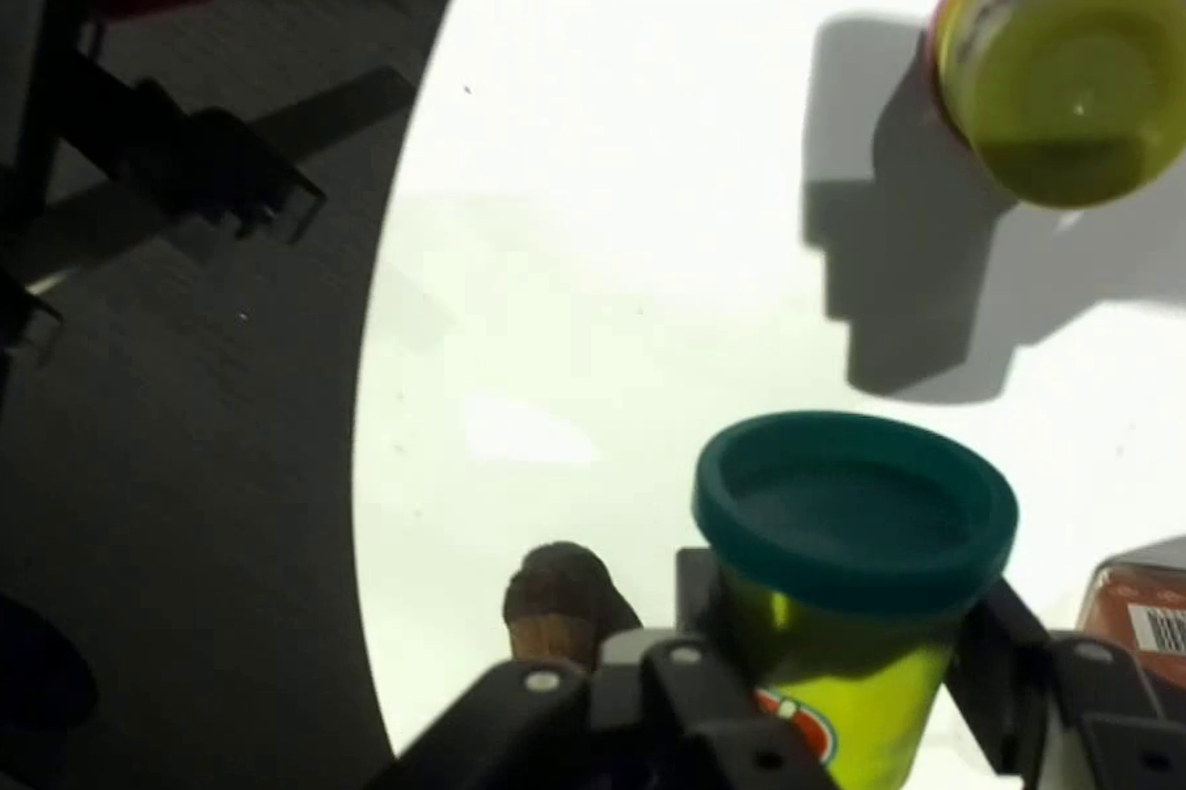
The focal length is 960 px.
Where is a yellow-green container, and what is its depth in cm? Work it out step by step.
Pixel: (855, 512)
Edges: (702, 531), (953, 646)
Apparent size = √((953 - 702)² + (646 - 531)²) = 276 px
Actual size ≈ 4.3 cm
Distance = focal length · actual size / apparent size = 960 · 4.3 / 276 = 15.0 cm
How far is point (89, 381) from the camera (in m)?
1.376
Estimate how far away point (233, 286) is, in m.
1.232
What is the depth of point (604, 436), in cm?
28.8
